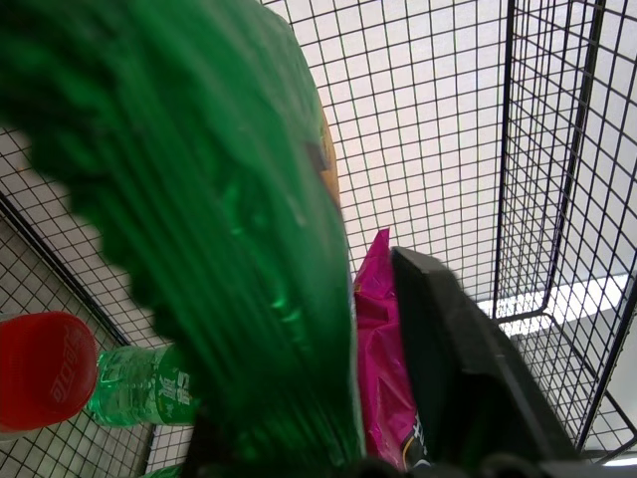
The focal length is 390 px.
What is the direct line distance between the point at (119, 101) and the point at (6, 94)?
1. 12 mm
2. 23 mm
1
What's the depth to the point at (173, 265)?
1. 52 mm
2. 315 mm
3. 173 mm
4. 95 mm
1
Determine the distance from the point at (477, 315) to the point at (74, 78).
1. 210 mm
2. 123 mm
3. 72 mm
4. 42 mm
3
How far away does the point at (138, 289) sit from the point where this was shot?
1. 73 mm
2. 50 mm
2
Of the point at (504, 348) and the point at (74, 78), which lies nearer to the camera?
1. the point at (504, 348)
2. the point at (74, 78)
2
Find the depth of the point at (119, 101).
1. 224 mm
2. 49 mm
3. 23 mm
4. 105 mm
2
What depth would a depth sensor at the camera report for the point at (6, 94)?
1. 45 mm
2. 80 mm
1
